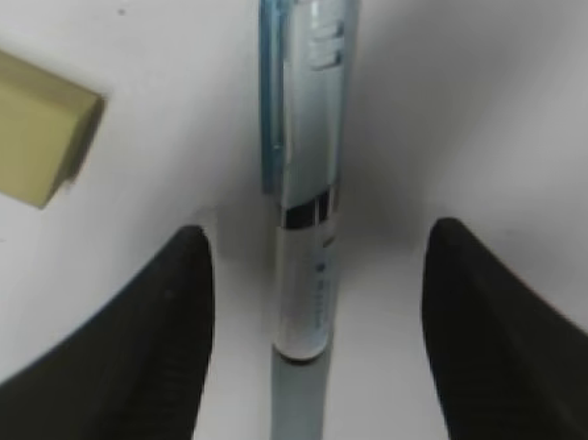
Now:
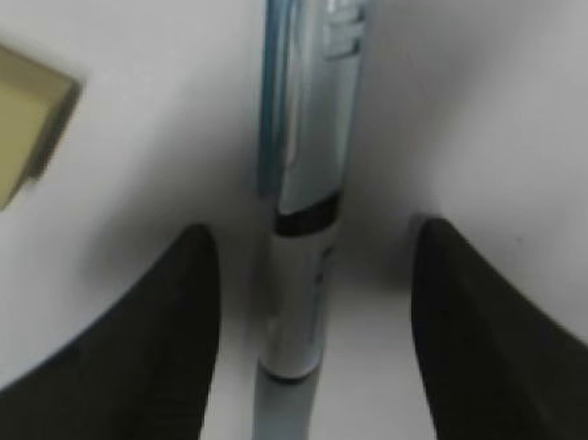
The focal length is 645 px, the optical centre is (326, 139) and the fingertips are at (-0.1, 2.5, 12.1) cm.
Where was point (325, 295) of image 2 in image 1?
[334, 281]
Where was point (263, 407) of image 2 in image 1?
[278, 386]
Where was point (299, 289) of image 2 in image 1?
[302, 278]
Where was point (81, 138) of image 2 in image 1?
[109, 145]
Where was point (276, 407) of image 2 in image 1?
[289, 386]
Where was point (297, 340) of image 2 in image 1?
[303, 325]
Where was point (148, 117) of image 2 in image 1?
[166, 126]
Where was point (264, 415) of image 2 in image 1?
[279, 393]
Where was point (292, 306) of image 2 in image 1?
[296, 293]
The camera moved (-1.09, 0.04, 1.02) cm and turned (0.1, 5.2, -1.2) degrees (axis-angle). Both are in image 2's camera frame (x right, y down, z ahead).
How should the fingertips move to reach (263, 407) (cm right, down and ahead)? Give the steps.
Match in image 1: (278, 386)
Lens distortion: small
Corrected for the turn = (278, 386) rotated by (-0.1, -5.2, 1.2) degrees = (213, 388)
Disparity in x = 213 - 263 = -50 px
Pixels from centre = 213 - 326 = -113 px
Depth = (focal length × move right - pixels from centre × move ahead) / disparity = (645 × (-1.09) - (-113) × 1.02) / (-50) = (-703.05 - (-115.26)) / (-50) = -587.79 / (-50) = 11.8 cm
Right of the camera = (x - centre x) × depth / focal length = (263 - 326) × 11.8 / 645 = -1.2 cm
Down from the camera = (y - centre y) × depth / focal length = (407 - 139) × 11.8 / 645 = 4.9 cm
From the fingertips = (right, down, depth) - fingertips = (-1.2, 4.9, 11.8) - (-0.1, 2.5, 12.1) = (-1.1, 2.4, -0.3) cm
Between the fingers? no
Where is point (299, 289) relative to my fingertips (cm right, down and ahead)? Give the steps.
Match in image 1: (302, 278)
Lens distortion: small
Corrected for the turn = (302, 278) rotated by (-0.1, -5.2, 1.2) degrees = (240, 279)
Disparity in x = 240 - 299 = -59 px
Pixels from centre = 240 - 326 = -86 px
Depth = (focal length × move right - pixels from centre × move ahead) / disparity = (645 × (-1.09) - (-86) × 1.02) / (-59) = (-703.05 - (-87.72)) / (-59) = -615.33 / (-59) = 10.4 cm
Right of the camera = (x - centre x) × depth / focal length = (299 - 326) × 10.4 / 645 = -0.4 cm
Down from the camera = (y - centre y) × depth / focal length = (289 - 139) × 10.4 / 645 = 2.4 cm
From the fingertips = (right, down, depth) - fingertips = (-0.4, 2.4, 10.4) - (-0.1, 2.5, 12.1) = (-0.3, -0.1, -1.7) cm
Between the fingers? yes
